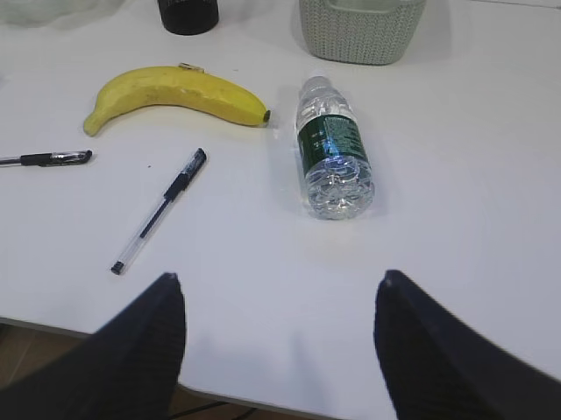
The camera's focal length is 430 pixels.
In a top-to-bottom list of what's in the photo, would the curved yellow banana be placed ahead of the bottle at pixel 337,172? yes
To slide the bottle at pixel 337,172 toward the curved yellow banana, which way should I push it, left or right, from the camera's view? left
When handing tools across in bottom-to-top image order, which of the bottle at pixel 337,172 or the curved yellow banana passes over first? the bottle
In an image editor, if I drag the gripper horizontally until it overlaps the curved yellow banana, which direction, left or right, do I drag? left
